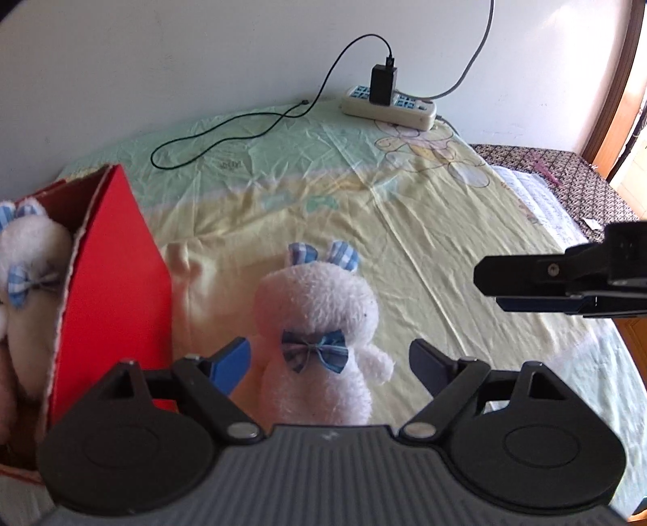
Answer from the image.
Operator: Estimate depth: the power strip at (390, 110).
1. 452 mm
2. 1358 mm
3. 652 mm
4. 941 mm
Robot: 1
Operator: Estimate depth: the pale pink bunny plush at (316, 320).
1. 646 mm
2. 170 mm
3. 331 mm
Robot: 2
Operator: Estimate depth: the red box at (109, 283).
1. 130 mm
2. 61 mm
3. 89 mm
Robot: 1
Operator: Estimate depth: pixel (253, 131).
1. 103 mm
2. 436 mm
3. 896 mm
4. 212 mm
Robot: 2
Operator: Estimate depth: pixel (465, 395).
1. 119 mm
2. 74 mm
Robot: 2
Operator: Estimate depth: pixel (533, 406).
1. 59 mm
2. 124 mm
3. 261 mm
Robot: 1
